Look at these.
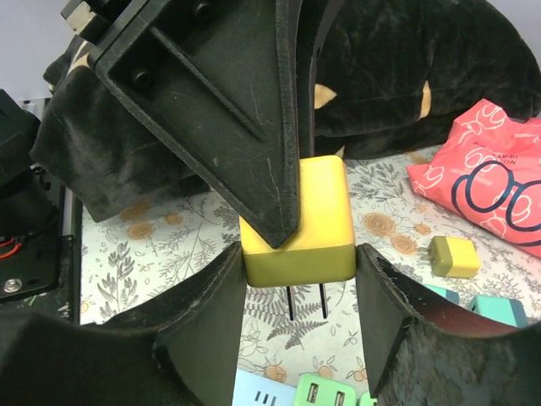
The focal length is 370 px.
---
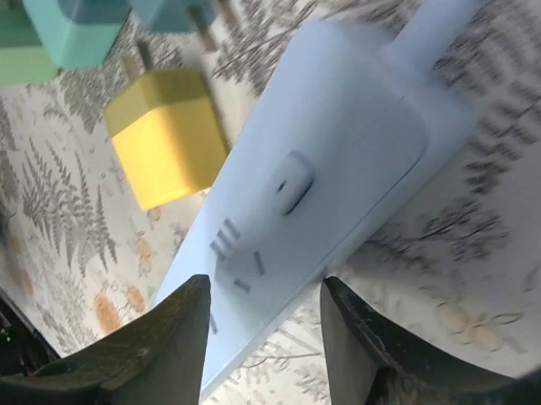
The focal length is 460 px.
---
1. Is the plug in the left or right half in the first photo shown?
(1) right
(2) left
1
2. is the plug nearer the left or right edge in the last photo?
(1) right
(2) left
2
